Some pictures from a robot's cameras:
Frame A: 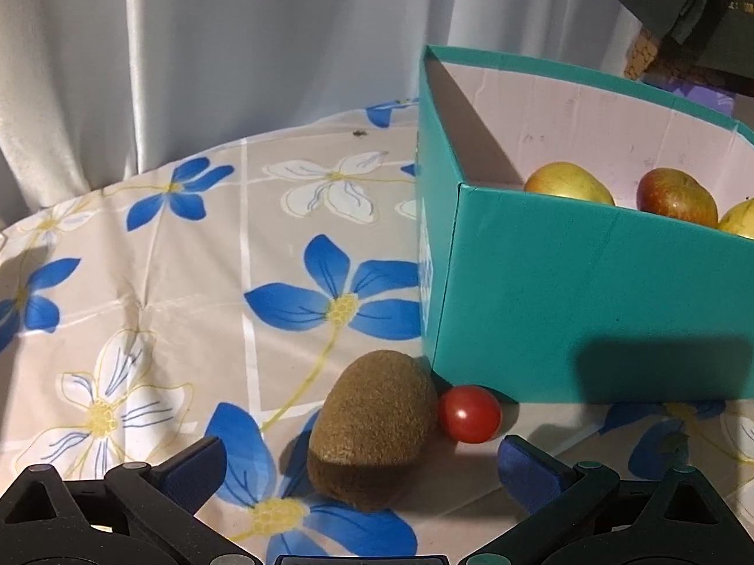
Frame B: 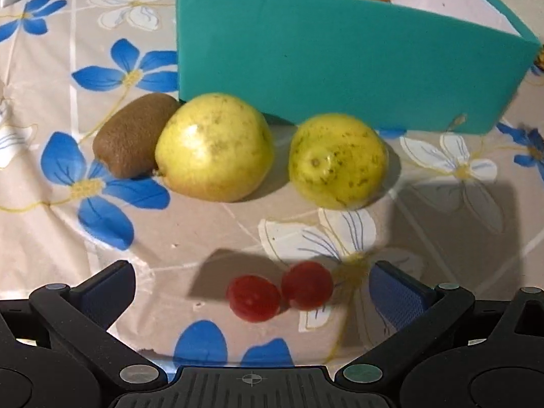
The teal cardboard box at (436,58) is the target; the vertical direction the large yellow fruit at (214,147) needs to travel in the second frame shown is up.
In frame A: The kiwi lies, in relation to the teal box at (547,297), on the left side of it in the image.
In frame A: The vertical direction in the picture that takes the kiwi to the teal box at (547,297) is up.
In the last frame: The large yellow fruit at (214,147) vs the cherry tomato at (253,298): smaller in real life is the cherry tomato.
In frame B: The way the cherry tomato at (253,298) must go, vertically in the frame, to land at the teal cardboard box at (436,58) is up.
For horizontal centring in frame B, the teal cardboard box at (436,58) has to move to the left.
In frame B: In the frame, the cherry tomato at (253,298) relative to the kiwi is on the right.
